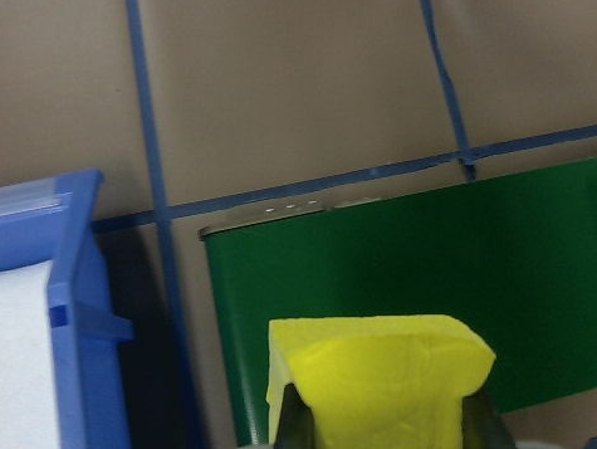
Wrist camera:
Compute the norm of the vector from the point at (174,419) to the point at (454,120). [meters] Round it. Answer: 0.31 m
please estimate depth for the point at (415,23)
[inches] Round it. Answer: 19 in
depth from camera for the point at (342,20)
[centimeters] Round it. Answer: 48 cm
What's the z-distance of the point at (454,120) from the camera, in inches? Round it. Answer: 18 in
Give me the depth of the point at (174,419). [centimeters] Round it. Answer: 41 cm
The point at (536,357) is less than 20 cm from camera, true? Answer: no
